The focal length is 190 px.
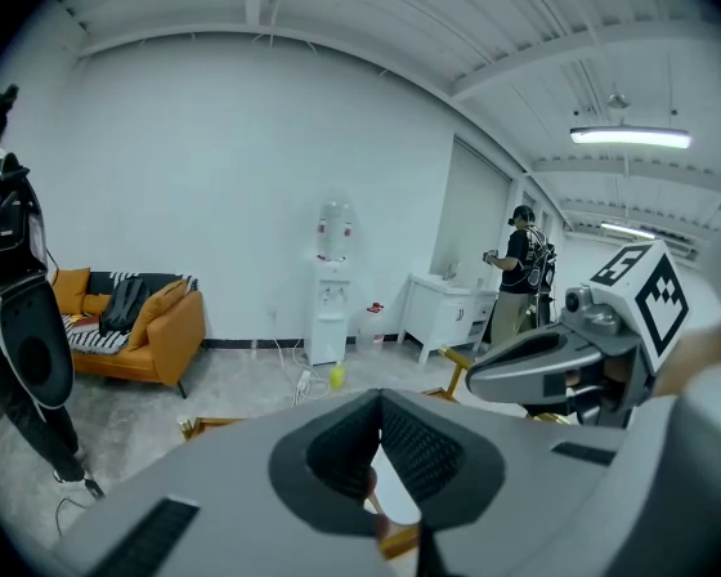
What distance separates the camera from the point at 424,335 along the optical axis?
1.766 metres

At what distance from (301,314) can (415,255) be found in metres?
1.241

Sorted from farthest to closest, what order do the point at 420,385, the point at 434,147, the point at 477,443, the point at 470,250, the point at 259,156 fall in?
1. the point at 470,250
2. the point at 434,147
3. the point at 420,385
4. the point at 259,156
5. the point at 477,443

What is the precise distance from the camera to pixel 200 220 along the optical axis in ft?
3.956

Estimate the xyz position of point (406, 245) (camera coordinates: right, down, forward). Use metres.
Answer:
(0.445, -0.426, 1.849)

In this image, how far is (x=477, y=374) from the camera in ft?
0.432

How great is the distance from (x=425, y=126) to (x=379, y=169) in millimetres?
742

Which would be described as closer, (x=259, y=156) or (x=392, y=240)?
(x=259, y=156)

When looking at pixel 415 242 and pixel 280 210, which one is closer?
pixel 280 210

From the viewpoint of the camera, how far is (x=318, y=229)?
139.4cm

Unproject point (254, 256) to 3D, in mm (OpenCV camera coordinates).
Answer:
(-829, -247, 1423)

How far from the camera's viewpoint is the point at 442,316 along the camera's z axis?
65.16 inches

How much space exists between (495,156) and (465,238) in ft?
4.179

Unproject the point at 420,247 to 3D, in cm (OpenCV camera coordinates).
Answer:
(61.2, -42.1, 192.0)

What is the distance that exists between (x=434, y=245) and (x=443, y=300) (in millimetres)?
692

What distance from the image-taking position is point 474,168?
6.456 feet

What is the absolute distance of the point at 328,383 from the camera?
1376mm

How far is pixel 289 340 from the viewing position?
1.706 m

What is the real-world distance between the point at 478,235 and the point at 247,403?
2947 millimetres

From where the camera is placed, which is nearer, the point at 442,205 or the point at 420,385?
the point at 420,385

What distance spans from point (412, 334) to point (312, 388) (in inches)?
44.09

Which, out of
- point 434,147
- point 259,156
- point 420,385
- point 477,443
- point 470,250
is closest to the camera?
point 477,443

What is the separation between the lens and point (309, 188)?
4.641ft
